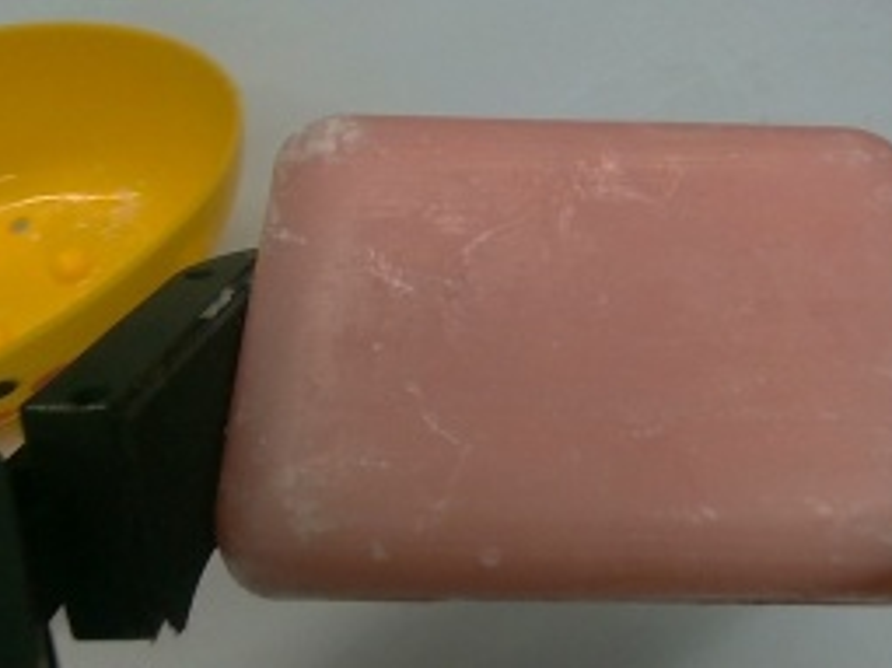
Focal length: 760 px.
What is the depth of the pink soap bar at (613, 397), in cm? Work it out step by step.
Real size ≈ 4.8 cm
Endpoints: (611, 595), (616, 123)
Apparent size = √((616 - 611)² + (595 - 123)²) = 472 px
Depth = focal length · real size / apparent size = 760 · 4.8 / 472 = 7.7 cm
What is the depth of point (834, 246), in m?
0.079
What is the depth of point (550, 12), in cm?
23.2
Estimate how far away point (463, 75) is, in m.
0.219
